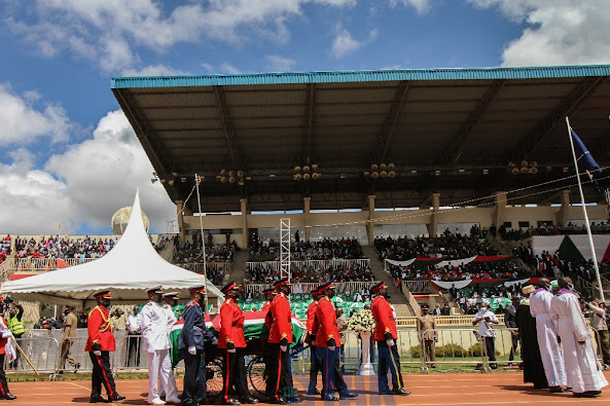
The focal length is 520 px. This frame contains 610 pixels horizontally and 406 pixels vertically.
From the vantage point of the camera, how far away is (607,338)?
41.2 feet

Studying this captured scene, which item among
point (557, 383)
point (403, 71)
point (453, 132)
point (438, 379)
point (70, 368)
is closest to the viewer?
point (557, 383)

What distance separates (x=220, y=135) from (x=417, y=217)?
52.9 ft

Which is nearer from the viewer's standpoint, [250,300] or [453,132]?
[250,300]

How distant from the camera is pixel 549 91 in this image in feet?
94.3

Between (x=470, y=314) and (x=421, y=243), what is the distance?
11.4 metres

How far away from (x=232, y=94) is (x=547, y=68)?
16017 mm

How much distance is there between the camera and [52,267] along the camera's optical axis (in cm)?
2870

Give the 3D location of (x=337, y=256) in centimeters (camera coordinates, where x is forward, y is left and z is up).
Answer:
(3448, -215, -352)

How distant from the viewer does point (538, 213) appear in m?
39.7

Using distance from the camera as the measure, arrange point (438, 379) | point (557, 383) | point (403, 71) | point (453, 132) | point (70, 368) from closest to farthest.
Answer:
point (557, 383)
point (438, 379)
point (70, 368)
point (403, 71)
point (453, 132)

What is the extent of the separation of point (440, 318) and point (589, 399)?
1485cm

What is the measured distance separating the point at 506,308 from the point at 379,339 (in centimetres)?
813

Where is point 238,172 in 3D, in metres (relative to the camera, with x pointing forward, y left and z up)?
(33.82, 4.34, 1.99)

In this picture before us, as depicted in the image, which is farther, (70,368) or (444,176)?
(444,176)

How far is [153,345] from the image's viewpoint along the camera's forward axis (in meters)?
8.56

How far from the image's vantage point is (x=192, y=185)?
36983mm

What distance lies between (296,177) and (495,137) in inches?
500

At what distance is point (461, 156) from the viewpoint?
3621 cm

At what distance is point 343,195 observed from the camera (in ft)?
137

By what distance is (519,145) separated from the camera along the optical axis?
114ft

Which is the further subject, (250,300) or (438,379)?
(250,300)

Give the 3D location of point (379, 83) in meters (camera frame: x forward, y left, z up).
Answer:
(27.27, -3.79, 6.13)
